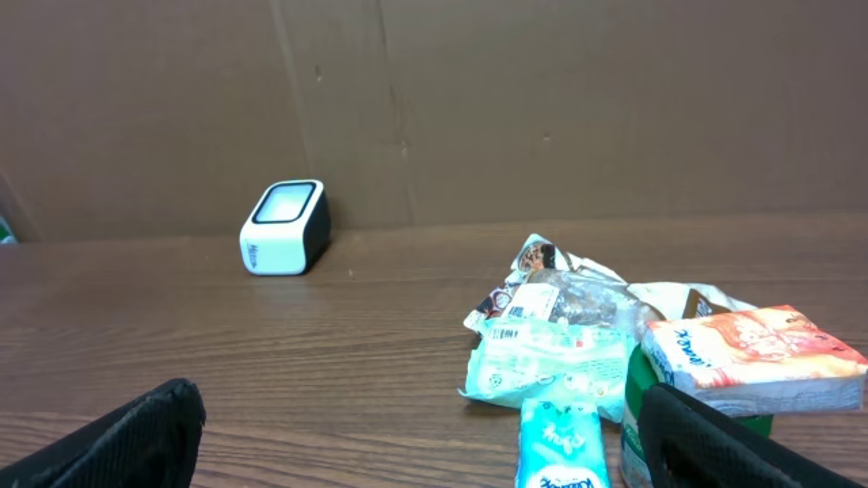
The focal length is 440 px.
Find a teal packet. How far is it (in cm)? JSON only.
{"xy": [562, 452], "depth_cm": 25.5}
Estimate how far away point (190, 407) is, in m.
0.086
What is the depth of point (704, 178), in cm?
55.2
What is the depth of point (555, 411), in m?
0.284
